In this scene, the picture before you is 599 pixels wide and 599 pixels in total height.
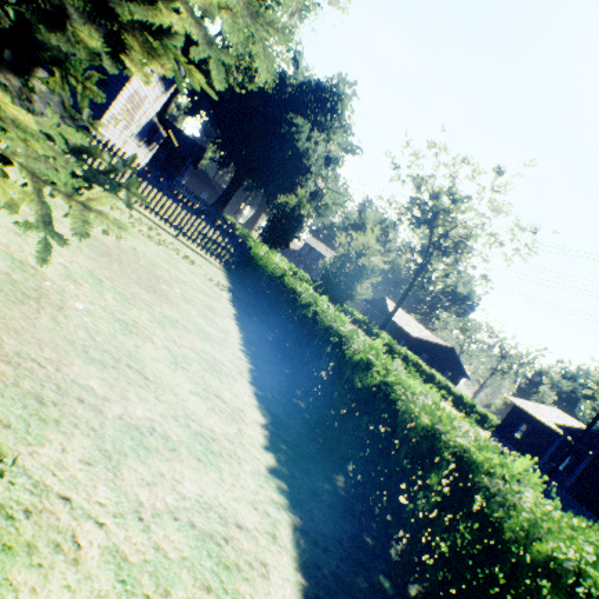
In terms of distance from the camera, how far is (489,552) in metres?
3.85

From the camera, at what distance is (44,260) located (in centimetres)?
372

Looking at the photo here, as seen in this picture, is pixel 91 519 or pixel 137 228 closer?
pixel 91 519

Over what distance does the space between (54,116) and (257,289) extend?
14.2 meters

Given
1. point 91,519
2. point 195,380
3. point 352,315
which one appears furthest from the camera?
point 352,315

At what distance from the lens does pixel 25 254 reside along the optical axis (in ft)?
20.1

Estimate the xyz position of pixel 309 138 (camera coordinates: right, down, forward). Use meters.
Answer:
(1.44, -21.02, 58.60)

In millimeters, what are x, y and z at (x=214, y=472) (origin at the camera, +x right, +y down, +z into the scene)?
(-826, 1703, 4309)

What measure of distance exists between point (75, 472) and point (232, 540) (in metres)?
1.35

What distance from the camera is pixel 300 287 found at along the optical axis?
13.2 meters

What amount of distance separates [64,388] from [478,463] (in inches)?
158

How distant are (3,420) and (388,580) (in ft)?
13.3

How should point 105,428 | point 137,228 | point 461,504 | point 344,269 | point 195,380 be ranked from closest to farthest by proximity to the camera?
point 105,428 → point 461,504 → point 195,380 → point 137,228 → point 344,269

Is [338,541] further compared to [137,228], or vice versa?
[137,228]

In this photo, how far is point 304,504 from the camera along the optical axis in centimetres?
496

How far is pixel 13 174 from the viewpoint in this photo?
9.74m

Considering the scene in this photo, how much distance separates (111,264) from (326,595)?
6947 mm

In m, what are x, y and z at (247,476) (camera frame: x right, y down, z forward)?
(-0.55, 1.89, 4.67)

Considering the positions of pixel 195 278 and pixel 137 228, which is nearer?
pixel 195 278

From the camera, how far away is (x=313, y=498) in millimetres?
5247

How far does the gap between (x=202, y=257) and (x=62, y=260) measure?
12.6 m

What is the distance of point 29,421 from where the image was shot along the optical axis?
10.8 ft

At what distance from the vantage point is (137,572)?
270cm
